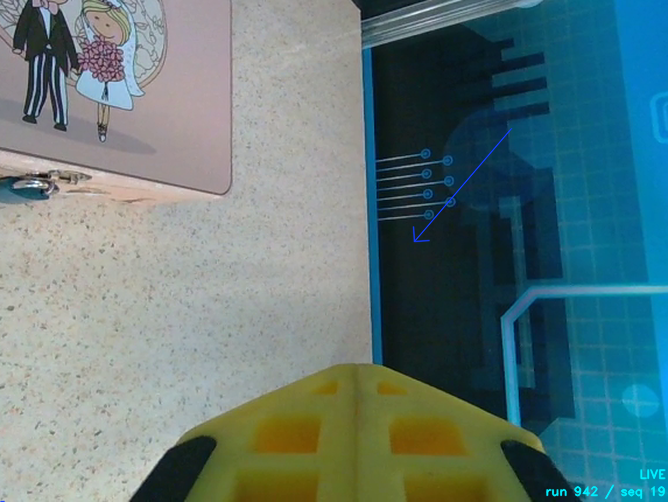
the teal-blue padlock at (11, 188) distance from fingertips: 25.8 cm
